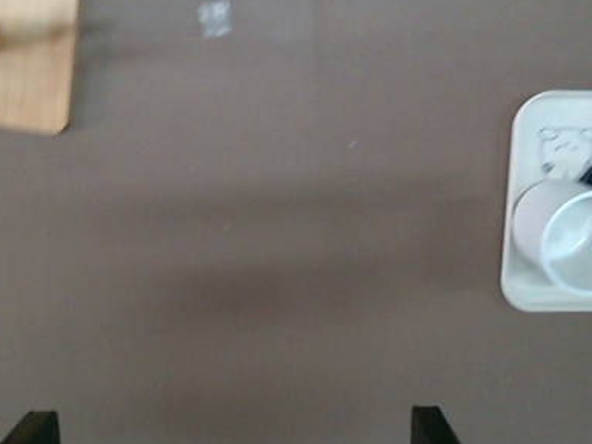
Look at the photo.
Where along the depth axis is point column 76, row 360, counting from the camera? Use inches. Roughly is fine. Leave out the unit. 24
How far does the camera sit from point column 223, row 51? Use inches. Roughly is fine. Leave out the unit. 22
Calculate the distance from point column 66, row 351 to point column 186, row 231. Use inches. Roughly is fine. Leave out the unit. 7
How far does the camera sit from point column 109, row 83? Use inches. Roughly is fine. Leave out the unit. 22
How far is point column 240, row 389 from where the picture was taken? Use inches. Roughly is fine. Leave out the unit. 25
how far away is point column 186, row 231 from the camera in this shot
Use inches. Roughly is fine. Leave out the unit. 23
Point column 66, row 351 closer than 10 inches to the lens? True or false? false
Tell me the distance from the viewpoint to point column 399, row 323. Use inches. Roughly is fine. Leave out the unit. 24
